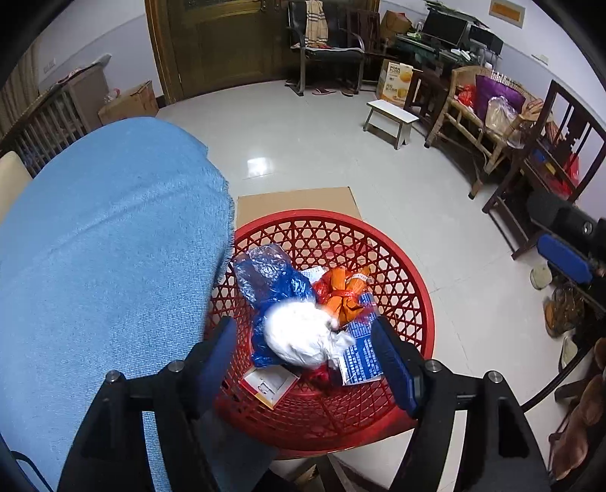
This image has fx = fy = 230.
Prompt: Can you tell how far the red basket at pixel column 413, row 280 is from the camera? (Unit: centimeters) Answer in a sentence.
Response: Measured from the camera, the red basket at pixel column 413, row 280 is 22.8 centimeters away.

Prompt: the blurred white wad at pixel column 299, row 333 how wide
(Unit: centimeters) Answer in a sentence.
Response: In reality, the blurred white wad at pixel column 299, row 333 is 6.1 centimeters wide.

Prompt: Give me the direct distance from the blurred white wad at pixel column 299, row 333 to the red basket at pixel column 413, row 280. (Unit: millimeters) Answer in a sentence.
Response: The red basket at pixel column 413, row 280 lies at a distance from the blurred white wad at pixel column 299, row 333 of about 131 millimeters.

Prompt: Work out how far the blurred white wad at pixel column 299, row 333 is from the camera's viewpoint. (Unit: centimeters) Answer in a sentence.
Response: From the viewpoint of this photo, the blurred white wad at pixel column 299, row 333 is 20.2 centimeters away.

